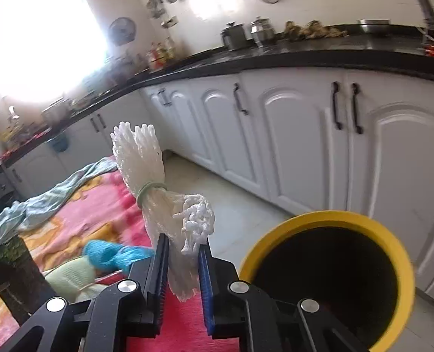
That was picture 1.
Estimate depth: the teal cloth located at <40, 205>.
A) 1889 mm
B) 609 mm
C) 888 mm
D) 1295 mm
B
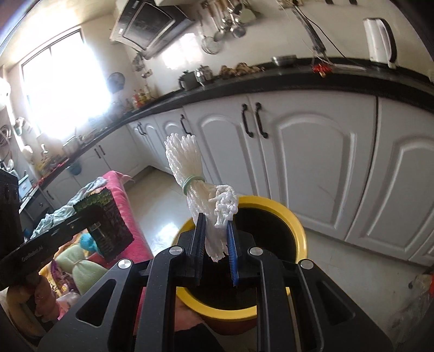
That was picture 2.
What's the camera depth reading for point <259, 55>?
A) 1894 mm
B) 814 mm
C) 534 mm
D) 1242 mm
B
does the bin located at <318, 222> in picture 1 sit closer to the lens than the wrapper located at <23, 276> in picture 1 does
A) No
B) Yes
A
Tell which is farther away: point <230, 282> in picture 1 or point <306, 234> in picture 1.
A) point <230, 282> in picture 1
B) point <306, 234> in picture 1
B
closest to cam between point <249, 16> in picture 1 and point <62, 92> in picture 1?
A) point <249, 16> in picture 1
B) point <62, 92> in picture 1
A
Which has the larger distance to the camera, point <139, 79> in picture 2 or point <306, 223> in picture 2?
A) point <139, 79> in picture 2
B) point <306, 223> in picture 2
A
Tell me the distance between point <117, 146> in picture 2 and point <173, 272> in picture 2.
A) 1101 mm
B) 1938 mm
B
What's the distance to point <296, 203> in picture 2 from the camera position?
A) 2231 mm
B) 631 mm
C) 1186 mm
B
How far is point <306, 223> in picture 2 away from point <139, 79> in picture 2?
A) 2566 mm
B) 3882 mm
A
